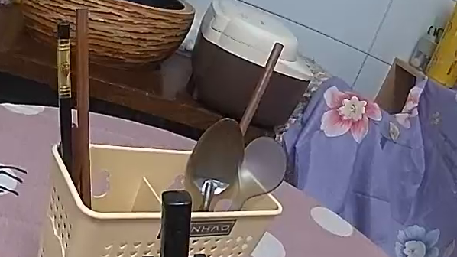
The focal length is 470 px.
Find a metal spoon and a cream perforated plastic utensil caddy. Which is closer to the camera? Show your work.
Metal spoon: at (212, 166), depth ≈ 33.0 cm
Cream perforated plastic utensil caddy: at (89, 256), depth ≈ 24.6 cm
Comparison: 24.6 < 33.0
Closer to the camera: cream perforated plastic utensil caddy
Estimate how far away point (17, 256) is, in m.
0.392
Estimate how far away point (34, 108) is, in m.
0.649
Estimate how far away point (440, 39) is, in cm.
116.8
